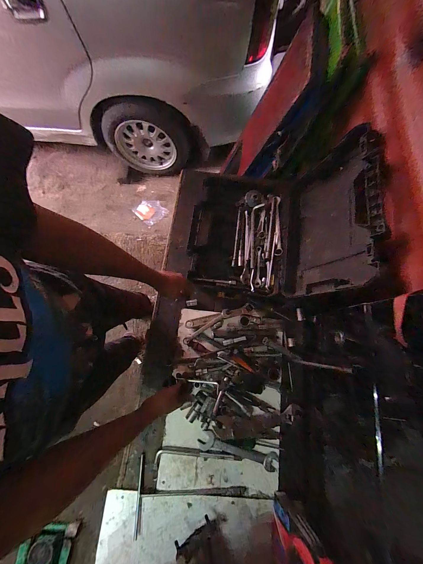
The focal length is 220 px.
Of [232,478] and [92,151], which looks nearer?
[232,478]

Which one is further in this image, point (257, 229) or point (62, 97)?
point (62, 97)

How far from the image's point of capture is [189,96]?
47.76 inches

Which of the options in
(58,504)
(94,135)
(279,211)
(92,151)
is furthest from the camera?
(92,151)

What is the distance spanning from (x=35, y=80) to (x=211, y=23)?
945 mm

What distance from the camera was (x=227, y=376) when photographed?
27.91 inches

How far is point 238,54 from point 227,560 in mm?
1903

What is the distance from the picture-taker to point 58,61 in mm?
1071

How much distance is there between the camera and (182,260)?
841 millimetres

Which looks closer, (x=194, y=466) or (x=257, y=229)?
(x=194, y=466)

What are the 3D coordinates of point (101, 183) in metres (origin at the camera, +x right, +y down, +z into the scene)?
(-0.847, -0.758, 1.712)

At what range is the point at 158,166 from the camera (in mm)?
1665

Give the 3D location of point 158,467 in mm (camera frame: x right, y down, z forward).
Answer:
(-157, 548, 657)

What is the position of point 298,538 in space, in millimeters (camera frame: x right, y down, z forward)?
(211, 627, 543)

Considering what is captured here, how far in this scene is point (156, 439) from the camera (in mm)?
677

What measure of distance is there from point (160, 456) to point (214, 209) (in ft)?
2.722

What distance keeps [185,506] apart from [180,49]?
185.1 cm

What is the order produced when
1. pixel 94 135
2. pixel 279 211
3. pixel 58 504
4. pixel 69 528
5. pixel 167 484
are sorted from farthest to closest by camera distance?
pixel 94 135
pixel 69 528
pixel 279 211
pixel 167 484
pixel 58 504

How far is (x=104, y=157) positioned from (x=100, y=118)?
15.53 inches

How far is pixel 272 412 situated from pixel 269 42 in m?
1.610

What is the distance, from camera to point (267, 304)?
2.554 feet

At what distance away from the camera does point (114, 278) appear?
504 millimetres

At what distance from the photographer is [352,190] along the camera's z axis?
0.617 m
